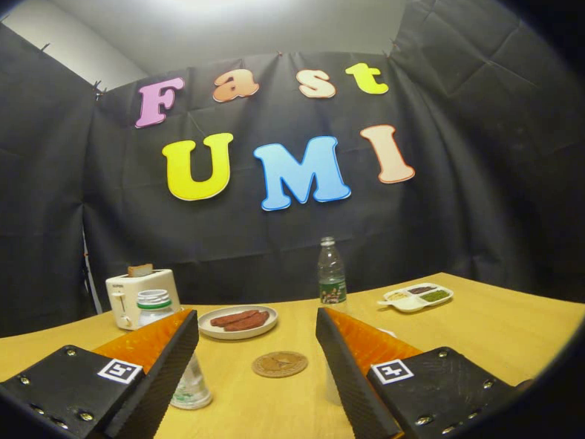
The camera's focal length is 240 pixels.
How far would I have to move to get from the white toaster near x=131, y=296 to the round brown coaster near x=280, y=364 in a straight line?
About 36.3cm apart.
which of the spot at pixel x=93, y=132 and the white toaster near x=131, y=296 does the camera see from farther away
That would be the spot at pixel x=93, y=132.
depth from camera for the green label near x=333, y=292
Approximately 45.6cm.
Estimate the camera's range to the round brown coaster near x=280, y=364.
Around 29.2cm.
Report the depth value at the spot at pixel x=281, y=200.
That's 88.3cm.
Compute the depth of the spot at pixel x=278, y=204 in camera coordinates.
Roughly 88.0cm.
